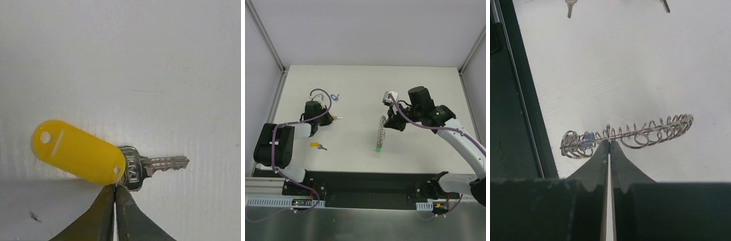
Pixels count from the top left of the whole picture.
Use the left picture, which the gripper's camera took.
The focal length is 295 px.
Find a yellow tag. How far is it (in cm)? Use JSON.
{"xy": [79, 152], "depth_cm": 14.8}
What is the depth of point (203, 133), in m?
0.183
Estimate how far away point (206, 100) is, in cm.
18.2
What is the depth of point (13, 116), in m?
0.140
